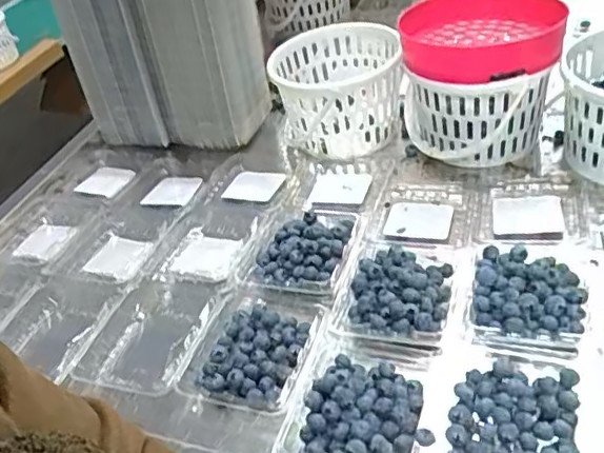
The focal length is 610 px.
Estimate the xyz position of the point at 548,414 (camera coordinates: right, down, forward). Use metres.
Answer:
(0.187, 0.143, 0.461)

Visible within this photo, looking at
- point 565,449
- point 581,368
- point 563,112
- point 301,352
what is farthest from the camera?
point 563,112

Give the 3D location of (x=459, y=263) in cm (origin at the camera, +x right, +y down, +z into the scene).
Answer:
(15.2, 3.6, 58.8)

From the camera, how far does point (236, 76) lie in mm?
793

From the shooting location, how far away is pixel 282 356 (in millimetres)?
550

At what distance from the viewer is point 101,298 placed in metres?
0.658

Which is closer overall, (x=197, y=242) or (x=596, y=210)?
(x=596, y=210)

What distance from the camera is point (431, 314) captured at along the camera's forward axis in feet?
1.781

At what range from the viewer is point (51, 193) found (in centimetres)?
82.0

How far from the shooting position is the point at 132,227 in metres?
0.746

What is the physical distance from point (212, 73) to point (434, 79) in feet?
0.924

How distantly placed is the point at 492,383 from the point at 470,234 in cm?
19.1

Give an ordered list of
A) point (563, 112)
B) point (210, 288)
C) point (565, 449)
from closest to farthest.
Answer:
1. point (565, 449)
2. point (210, 288)
3. point (563, 112)

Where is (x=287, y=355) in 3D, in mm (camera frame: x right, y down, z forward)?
(-13, 117, 551)

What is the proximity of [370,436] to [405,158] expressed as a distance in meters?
0.408

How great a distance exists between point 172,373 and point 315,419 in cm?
15.3

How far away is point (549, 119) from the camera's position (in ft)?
2.487

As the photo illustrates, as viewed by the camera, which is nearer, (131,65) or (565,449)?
(565,449)

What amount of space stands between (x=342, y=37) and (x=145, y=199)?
0.345 metres

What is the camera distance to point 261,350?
554 millimetres

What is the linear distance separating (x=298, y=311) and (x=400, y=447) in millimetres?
176

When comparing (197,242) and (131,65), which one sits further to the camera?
(131,65)

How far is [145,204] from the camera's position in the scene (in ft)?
2.528
